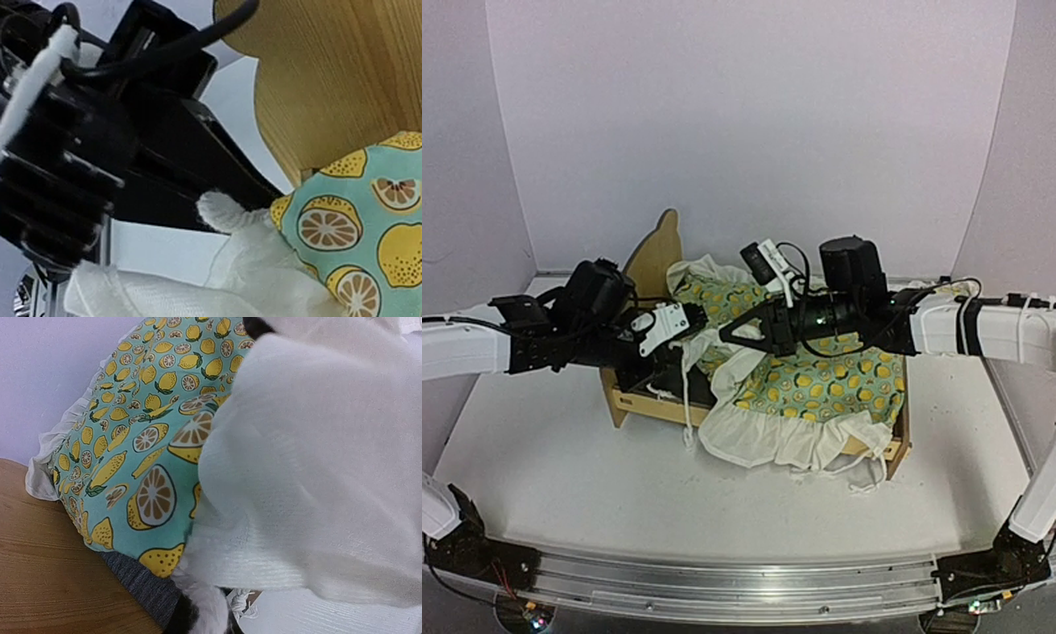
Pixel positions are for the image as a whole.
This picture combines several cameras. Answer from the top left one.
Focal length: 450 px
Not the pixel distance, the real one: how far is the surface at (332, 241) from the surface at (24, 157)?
Around 9.0 cm.
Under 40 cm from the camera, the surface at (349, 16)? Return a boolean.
True
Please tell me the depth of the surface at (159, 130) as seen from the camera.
Around 15.9 cm.
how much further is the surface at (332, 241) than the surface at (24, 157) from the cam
Around 4.9 cm.
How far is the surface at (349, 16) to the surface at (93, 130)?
Around 17.3 cm.
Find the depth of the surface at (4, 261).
Around 60.4 cm.
